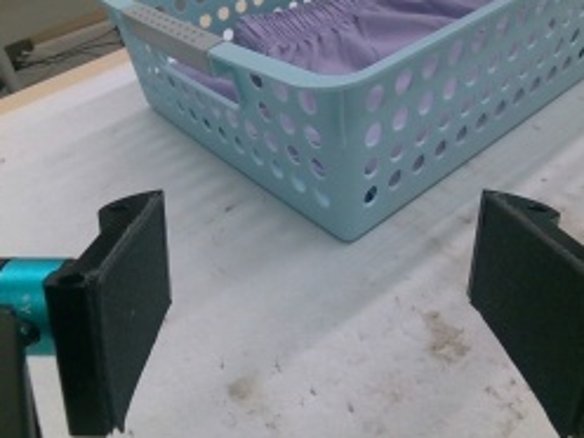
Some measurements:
point (34, 323) camera depth: 77 mm
dist point (380, 85) to the cloth seen at (366, 20): 188 mm
estimated depth of point (380, 85): 181 mm
the cloth seen at (366, 20) camera distance: 346 mm
distance camera to point (8, 220): 268 mm
line length point (34, 323) to point (8, 220): 222 mm
